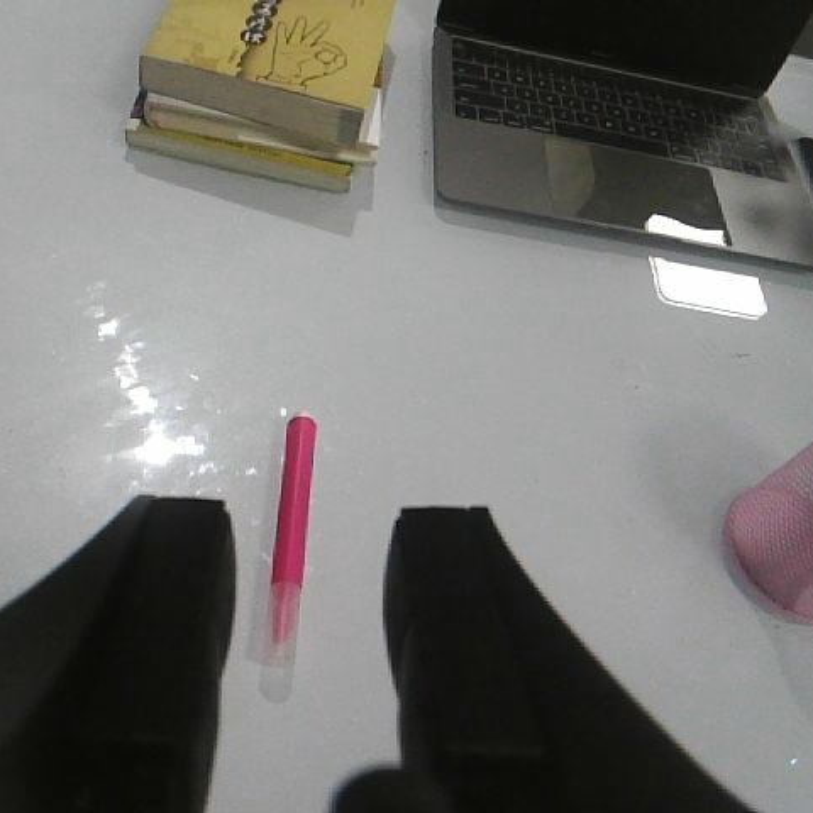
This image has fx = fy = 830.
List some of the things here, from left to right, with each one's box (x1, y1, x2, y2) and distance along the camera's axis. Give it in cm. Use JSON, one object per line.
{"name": "book", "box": [125, 90, 354, 191], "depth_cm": 55.9}
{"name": "book", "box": [139, 0, 396, 149], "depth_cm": 53.5}
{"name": "book", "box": [142, 90, 383, 164], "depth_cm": 54.4}
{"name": "pink pen", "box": [271, 415, 317, 661], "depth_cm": 39.9}

